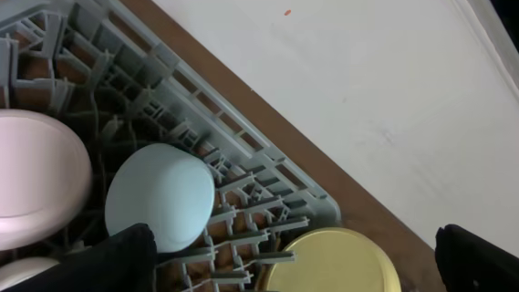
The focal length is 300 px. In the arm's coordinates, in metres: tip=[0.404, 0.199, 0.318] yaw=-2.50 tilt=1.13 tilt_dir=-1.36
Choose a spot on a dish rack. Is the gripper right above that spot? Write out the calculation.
Dish rack: pixel (91, 72)
Going straight down, the gripper lands at: (84, 279)
Offset right in the image ≈ -0.064 m (measured in the arm's xy plane; from this camera angle, the point appears right of the landing spot)
Offset up in the image ≈ 0.216 m
Image right, in the arm's axes = (cos(yaw), sin(yaw)) = (cos(-2.50), sin(-2.50)) = (-0.801, -0.598)
Image up, in the arm's axes = (-sin(yaw), cos(yaw)) = (0.598, -0.801)
Move = offset right * image right + offset up * image up = -0.064 * (-0.801, -0.598) + 0.216 * (0.598, -0.801) = (0.180, -0.135) m
Target = tip + move = (0.404, 0.199) + (0.180, -0.135) = (0.584, 0.064) m
Length of the move = sqrt(0.180^2 + (-0.135)^2) = 0.225 m
Lined up (within 0.02 m)? 0.225 >= 0.02, so no
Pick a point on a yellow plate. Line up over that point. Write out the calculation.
Yellow plate: pixel (342, 268)
Going straight down, the gripper lands at: (84, 279)
Offset right in the image ≈ 0.262 m
Offset up in the image ≈ 0.021 m
Image right, in the arm's axes = (cos(yaw), sin(yaw)) = (cos(-2.50), sin(-2.50)) = (-0.801, -0.598)
Image up, in the arm's axes = (-sin(yaw), cos(yaw)) = (0.598, -0.801)
Move = offset right * image right + offset up * image up = 0.262 * (-0.801, -0.598) + 0.021 * (0.598, -0.801) = (-0.197, -0.173) m
Target = tip + move = (0.404, 0.199) + (-0.197, -0.173) = (0.207, 0.026) m
Length of the move = sqrt((-0.197)^2 + (-0.173)^2) = 0.262 m
Lined up before the move (within 0.02 m)? 0.262 >= 0.02, so no
